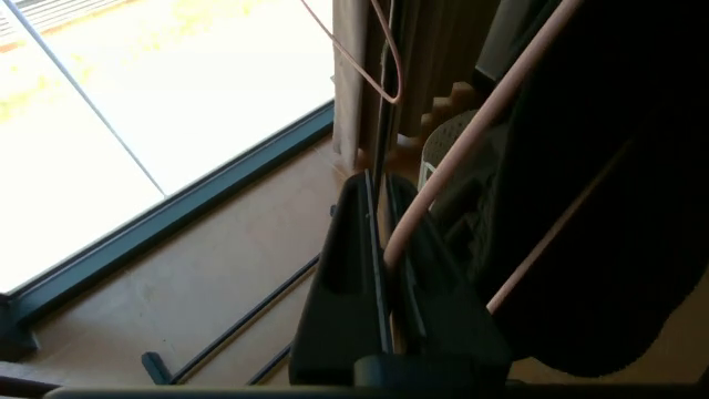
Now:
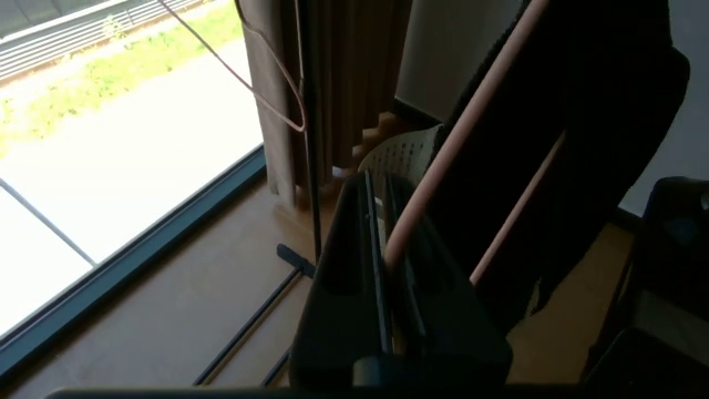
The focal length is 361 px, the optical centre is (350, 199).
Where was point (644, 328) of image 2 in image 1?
out of view
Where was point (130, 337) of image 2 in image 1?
[188, 268]
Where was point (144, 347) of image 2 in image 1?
[199, 279]
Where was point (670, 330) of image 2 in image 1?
out of view
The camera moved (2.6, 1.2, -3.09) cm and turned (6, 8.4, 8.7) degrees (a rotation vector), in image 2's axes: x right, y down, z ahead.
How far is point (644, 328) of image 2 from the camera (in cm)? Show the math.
Same point in image 1: out of view, so can't triangulate
Depth ≈ 37.5 cm
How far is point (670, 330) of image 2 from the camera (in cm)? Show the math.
Same point in image 1: out of view, so can't triangulate
Depth ≈ 37.2 cm
